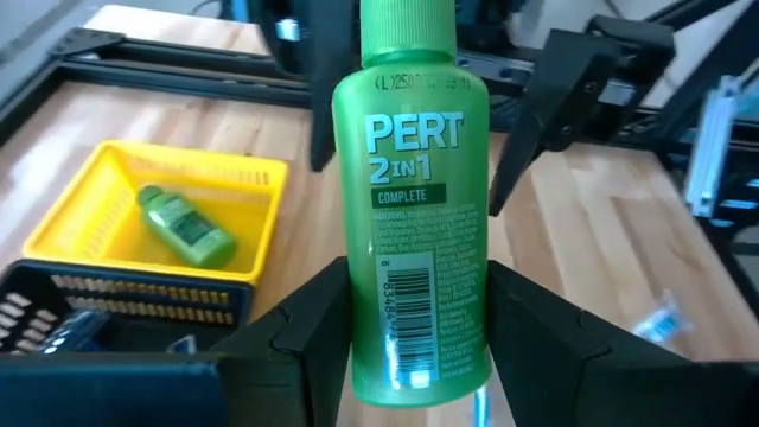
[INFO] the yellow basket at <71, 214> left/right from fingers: 9.4 inches left
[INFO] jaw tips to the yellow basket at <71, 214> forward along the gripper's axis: 6.5 inches
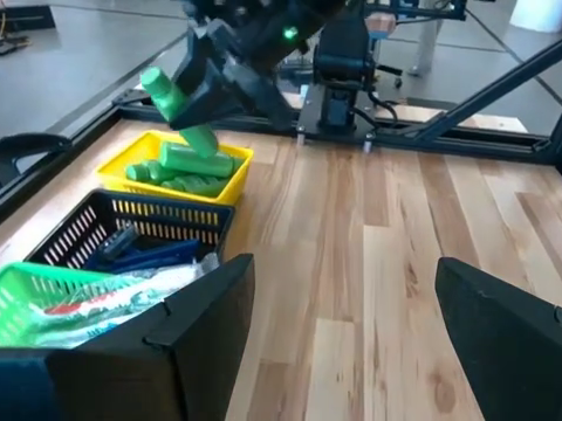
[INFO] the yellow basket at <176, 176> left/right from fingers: 6.6 inches left
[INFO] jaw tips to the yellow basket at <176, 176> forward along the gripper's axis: 12.9 inches
